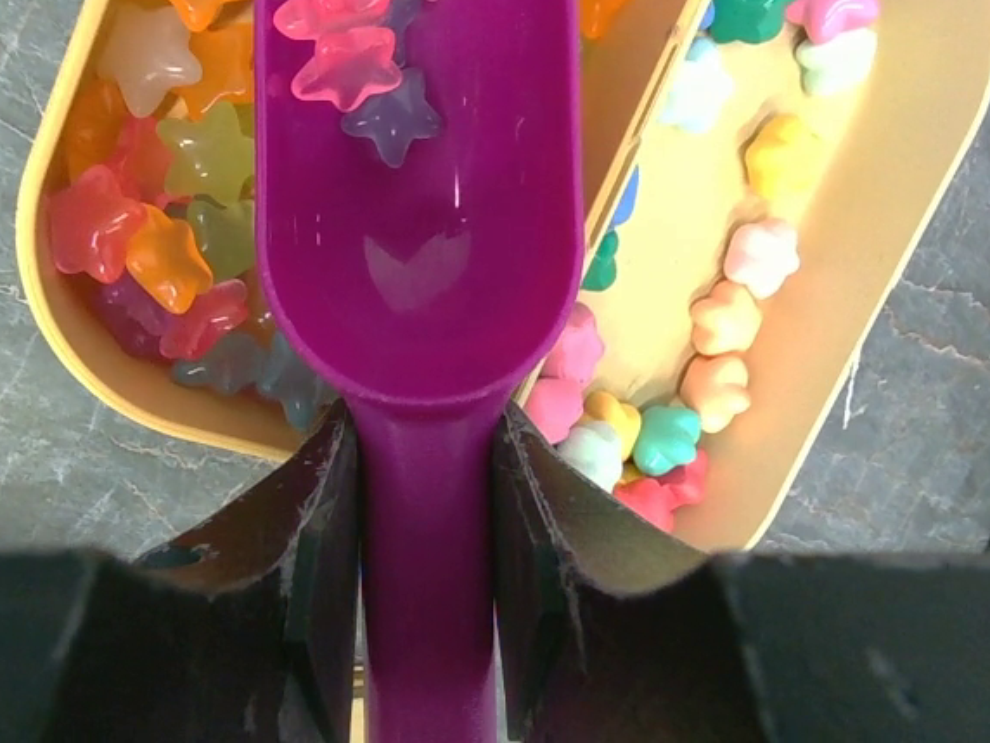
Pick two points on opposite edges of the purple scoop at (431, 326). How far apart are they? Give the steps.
Physical size ≈ 4.9 cm
Edges: (282, 328), (560, 325)
Size in pixels = √((560 − 282)² + (328 − 325)²) = 278 px
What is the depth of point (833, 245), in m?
0.217
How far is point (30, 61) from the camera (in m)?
0.145
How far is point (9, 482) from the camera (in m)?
0.169
